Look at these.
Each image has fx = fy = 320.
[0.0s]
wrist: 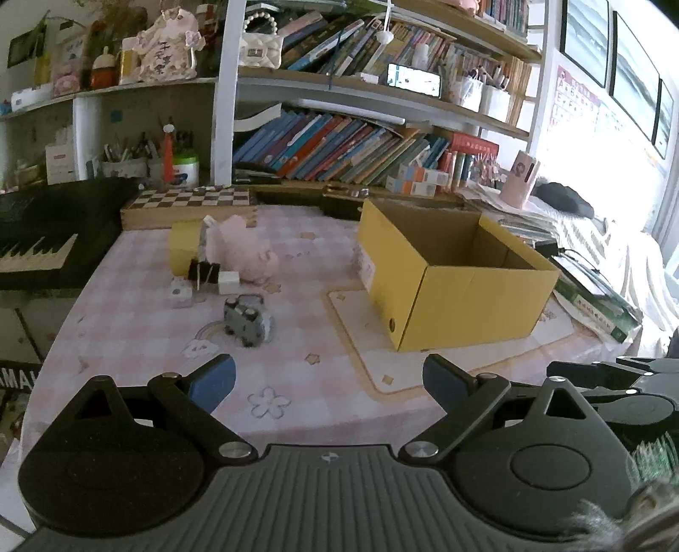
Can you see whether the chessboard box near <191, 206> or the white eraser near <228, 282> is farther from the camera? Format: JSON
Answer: {"value": "chessboard box"}
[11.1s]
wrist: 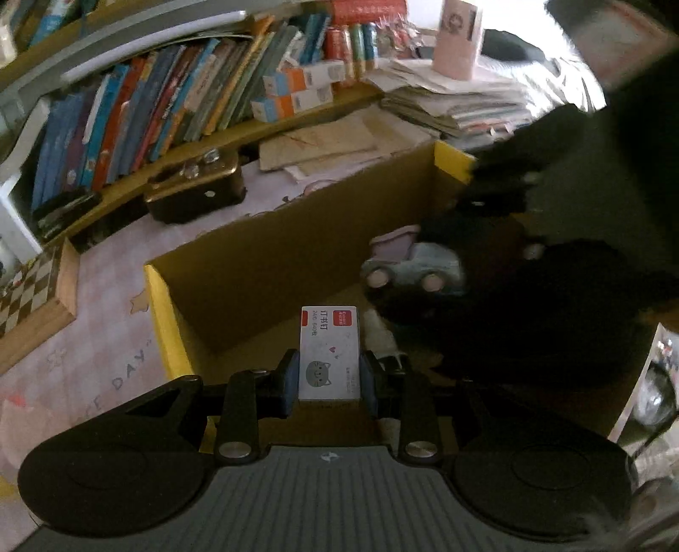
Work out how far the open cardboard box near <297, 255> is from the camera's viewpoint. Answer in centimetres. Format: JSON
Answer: {"value_cm": 23.0}
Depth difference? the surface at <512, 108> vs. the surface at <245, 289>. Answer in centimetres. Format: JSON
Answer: {"value_cm": 24.8}
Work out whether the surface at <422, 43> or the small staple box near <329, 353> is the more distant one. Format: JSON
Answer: {"value": "surface at <422, 43>"}
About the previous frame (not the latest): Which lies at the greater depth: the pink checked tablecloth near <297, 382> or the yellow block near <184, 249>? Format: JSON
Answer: {"value": "yellow block"}
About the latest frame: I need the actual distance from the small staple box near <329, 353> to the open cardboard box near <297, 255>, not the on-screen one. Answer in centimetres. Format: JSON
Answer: {"value_cm": 9.9}
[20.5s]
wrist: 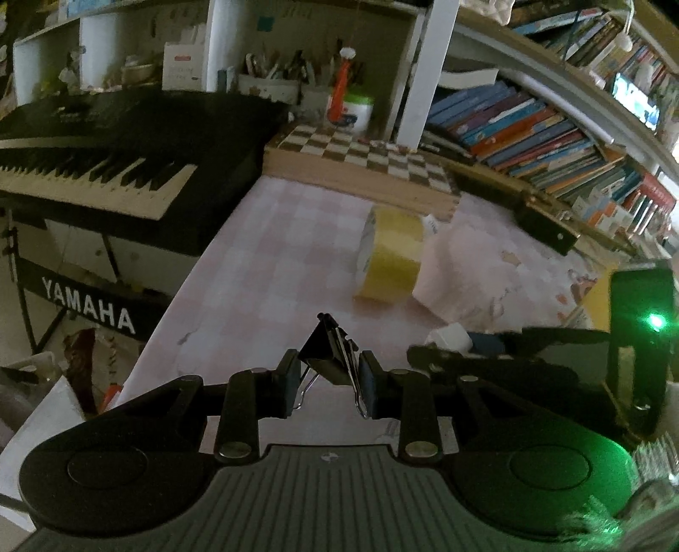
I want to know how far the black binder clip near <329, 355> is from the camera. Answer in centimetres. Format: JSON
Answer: {"value_cm": 14.4}
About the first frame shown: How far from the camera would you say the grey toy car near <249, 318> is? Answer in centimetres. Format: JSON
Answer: {"value_cm": 32.8}
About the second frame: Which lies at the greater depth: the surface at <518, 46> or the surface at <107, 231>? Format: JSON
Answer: {"value": "surface at <518, 46>"}
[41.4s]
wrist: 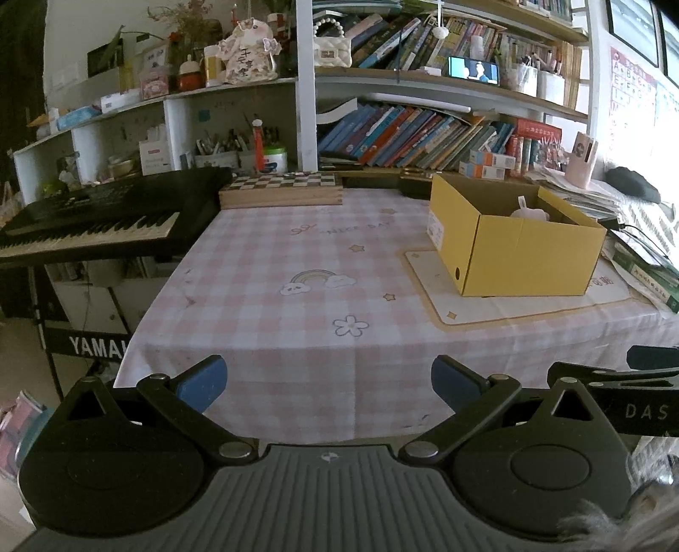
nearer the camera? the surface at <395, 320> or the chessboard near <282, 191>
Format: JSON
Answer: {"value": "surface at <395, 320>"}
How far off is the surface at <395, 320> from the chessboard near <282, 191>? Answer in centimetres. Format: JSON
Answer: {"value_cm": 44.7}
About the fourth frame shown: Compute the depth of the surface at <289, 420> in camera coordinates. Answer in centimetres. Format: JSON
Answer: {"value_cm": 39.3}
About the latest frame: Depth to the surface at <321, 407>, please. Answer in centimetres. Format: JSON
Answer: {"value_cm": 37.9}
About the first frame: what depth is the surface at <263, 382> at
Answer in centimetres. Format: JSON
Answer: {"value_cm": 30.2}
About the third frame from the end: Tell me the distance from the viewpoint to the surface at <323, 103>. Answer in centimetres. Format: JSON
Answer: {"value_cm": 52.6}
